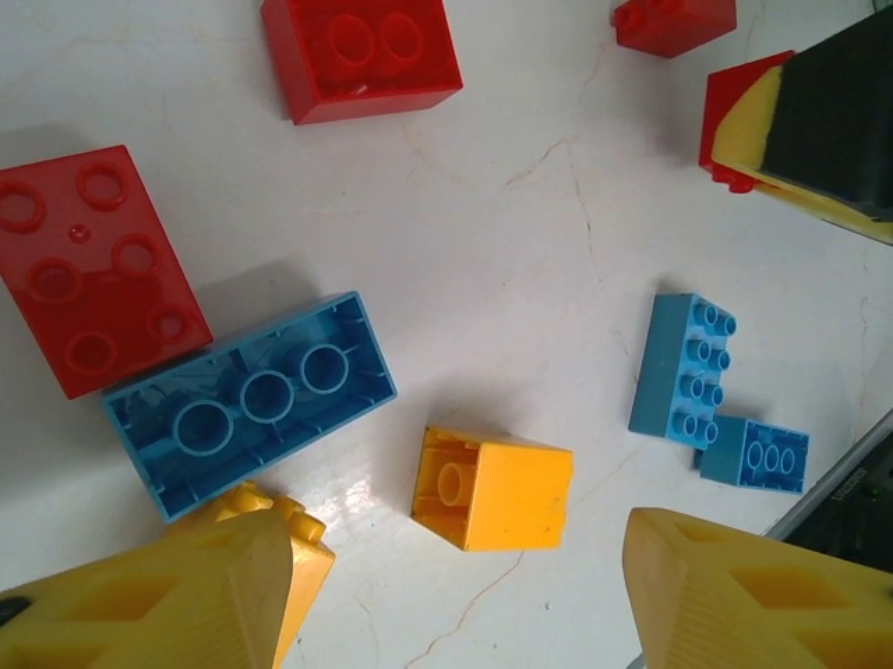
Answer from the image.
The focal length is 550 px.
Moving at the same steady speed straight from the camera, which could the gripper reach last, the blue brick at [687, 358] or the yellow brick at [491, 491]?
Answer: The blue brick.
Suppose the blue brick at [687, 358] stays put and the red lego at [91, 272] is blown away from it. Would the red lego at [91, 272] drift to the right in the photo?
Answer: No.
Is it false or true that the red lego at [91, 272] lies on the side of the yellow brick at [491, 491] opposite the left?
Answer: False.
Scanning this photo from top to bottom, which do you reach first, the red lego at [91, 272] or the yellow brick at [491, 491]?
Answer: The red lego.
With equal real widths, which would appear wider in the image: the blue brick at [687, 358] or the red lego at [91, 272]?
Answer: The red lego.
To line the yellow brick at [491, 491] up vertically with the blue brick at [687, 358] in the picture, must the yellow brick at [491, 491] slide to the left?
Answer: No.
